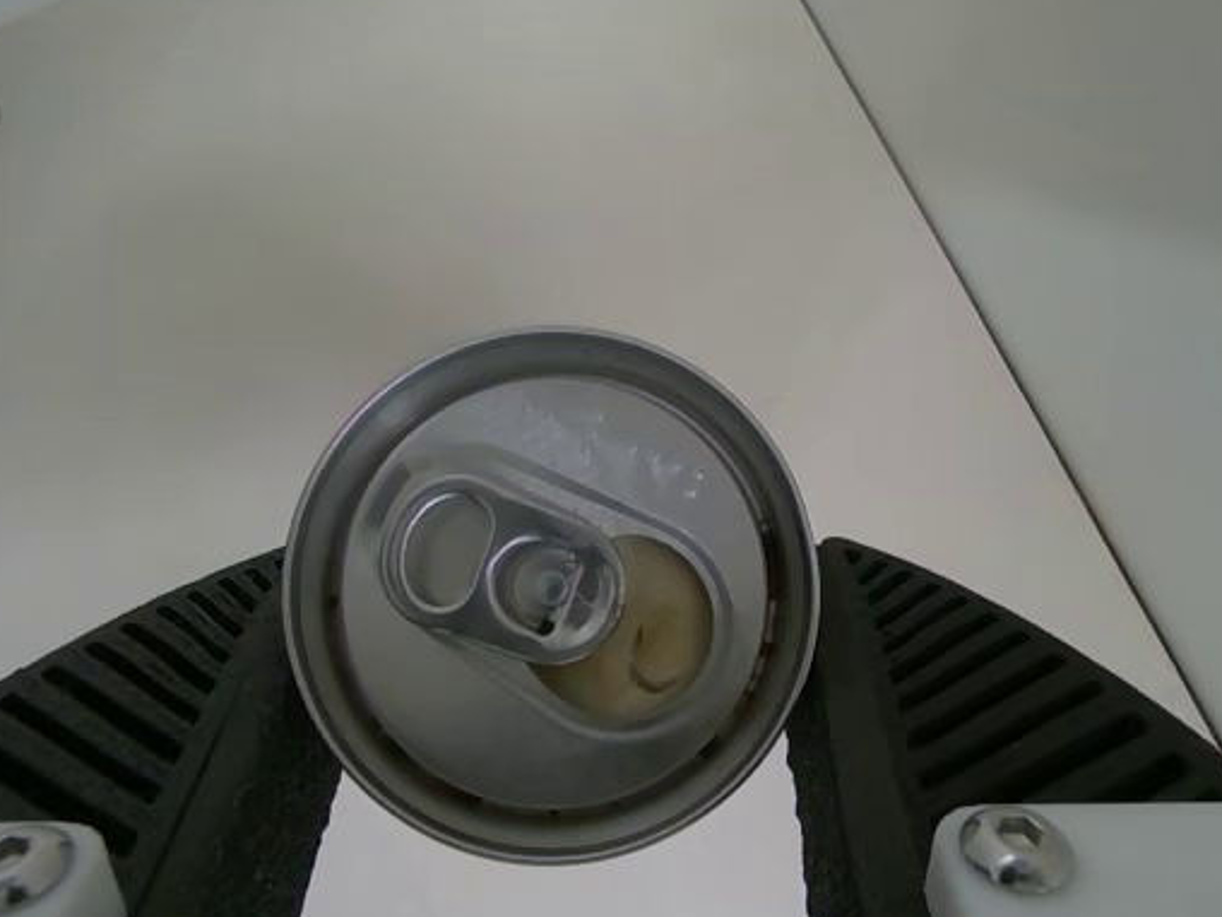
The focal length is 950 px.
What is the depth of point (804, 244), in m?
0.264
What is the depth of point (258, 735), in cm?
8.6
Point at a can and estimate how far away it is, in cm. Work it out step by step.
Position in the image: (554, 574)
Endpoints: (550, 330), (550, 862)
Apparent span = 862 − 330 = 532 px
Physical span ≈ 5.4 cm
Depth = focal length × physical span / apparent span = 950 × 5.4 / 532 = 9.6 cm
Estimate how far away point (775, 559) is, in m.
0.100
